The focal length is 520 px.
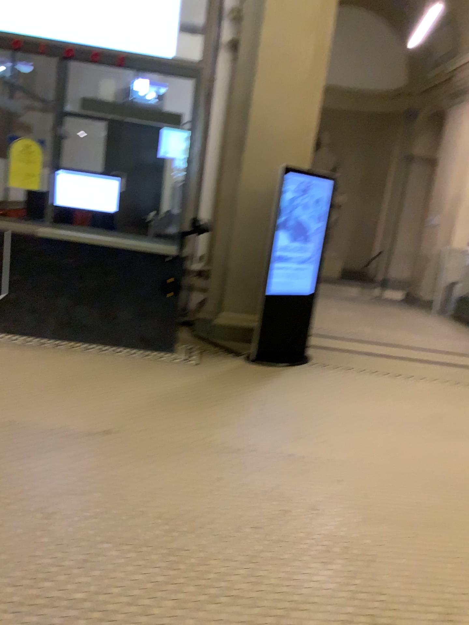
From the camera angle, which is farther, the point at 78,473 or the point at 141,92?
the point at 141,92

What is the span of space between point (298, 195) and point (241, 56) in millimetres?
1292

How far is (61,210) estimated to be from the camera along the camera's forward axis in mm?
4645

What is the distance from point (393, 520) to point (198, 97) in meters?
3.56

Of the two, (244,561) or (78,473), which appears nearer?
(244,561)

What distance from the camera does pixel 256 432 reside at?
3.27 m

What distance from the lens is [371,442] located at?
11.0 feet

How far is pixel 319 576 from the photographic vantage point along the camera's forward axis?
2039mm

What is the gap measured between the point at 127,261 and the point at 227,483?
8.35ft

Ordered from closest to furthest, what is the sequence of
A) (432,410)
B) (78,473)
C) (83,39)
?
(78,473) → (432,410) → (83,39)

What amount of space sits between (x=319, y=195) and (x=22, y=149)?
2.64m

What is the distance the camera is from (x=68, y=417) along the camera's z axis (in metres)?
3.10

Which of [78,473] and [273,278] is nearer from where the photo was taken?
[78,473]

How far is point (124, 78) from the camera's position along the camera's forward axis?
4586mm

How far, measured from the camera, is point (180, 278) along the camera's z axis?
183 inches

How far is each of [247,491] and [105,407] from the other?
119 cm

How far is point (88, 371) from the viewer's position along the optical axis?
153 inches

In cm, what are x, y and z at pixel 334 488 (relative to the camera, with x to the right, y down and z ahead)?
(53, 96, 270)

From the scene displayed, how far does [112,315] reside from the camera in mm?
4691

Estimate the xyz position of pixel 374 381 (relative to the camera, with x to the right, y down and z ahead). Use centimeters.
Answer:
(124, 67, 460)

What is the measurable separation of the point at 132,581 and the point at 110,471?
2.53ft

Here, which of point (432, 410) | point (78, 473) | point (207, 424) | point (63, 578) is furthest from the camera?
point (432, 410)

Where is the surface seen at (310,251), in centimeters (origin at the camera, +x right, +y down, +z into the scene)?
(72, -51, 488)
